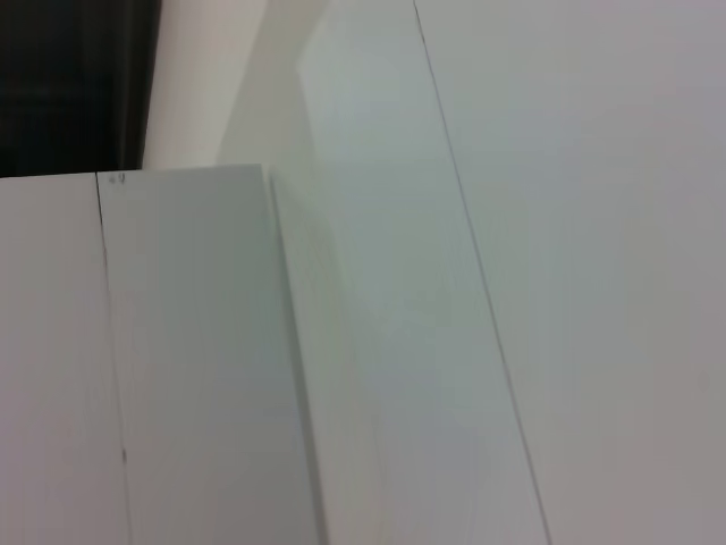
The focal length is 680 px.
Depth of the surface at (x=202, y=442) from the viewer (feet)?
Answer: 4.2 feet.
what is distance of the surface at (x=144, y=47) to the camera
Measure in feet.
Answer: 9.3 feet.
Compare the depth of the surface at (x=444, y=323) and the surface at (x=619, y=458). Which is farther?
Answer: The surface at (x=444, y=323).
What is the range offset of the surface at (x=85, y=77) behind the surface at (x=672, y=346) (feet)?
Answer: 10.1 feet.
